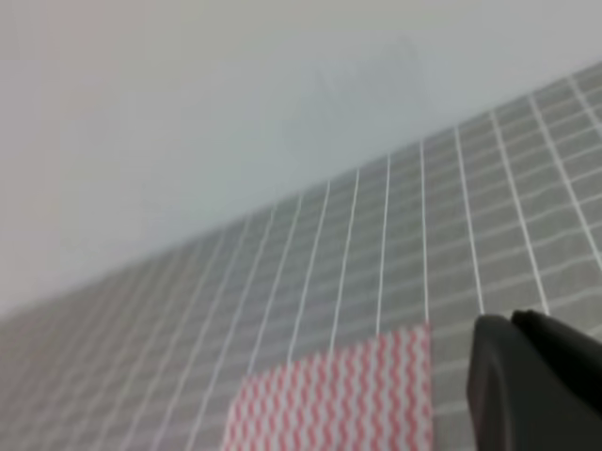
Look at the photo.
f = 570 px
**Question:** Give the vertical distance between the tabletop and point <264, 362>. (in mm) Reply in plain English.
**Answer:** It's 0mm up.

